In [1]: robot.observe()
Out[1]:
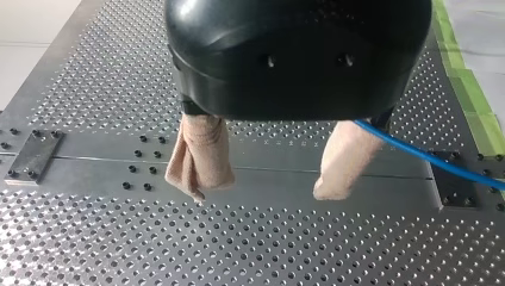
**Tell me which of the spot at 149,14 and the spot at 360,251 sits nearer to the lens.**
the spot at 360,251

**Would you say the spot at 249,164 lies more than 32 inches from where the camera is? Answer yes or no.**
no

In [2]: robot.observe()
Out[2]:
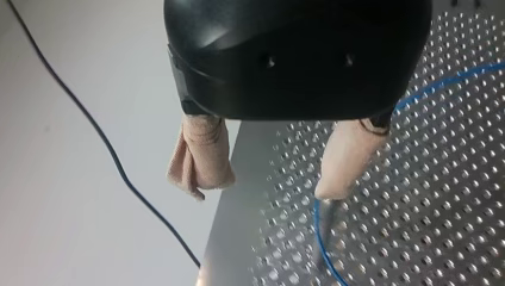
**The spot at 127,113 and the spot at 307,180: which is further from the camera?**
the spot at 127,113

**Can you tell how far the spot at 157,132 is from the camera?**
18.0 inches

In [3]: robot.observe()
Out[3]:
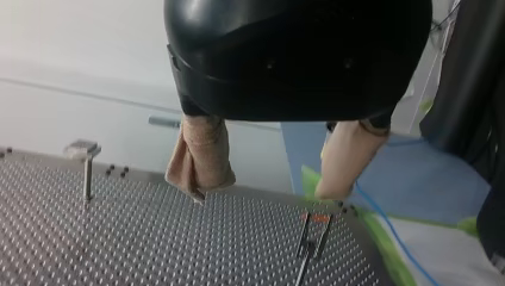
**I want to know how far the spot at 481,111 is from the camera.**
47.3 inches

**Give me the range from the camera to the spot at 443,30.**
55.0 inches

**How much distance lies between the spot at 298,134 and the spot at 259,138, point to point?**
5.5 inches

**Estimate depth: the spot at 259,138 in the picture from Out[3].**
46.7 inches

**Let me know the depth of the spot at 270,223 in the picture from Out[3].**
27.7 inches

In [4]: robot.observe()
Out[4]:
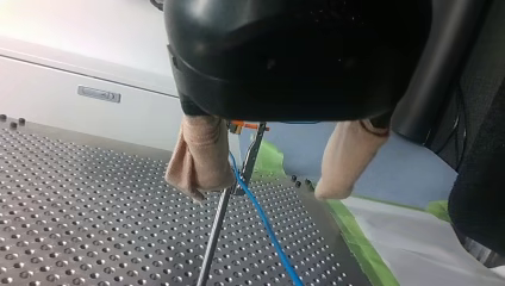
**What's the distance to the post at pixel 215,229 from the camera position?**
11.8 inches

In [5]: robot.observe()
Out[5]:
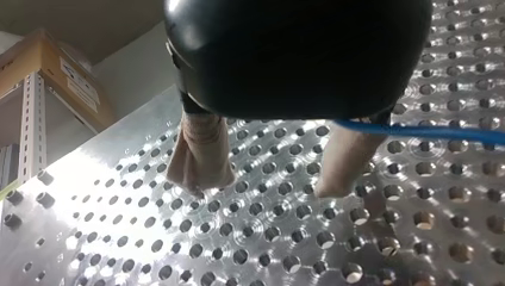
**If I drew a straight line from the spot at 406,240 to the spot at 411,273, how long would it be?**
0.6 inches

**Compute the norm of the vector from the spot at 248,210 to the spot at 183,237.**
1.6 inches

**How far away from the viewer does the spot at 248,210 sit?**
8.1 inches

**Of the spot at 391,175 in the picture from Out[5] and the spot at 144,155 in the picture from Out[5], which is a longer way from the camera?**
the spot at 144,155 in the picture from Out[5]

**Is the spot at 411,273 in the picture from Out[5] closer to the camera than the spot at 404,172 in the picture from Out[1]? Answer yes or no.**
yes

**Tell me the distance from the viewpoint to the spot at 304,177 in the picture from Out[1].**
20.5 inches

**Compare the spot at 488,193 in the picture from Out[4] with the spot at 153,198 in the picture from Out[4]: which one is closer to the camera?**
the spot at 153,198 in the picture from Out[4]

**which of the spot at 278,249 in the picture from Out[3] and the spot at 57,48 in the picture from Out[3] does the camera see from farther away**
the spot at 57,48 in the picture from Out[3]

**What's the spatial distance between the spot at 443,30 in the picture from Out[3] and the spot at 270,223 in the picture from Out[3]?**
45.5 inches

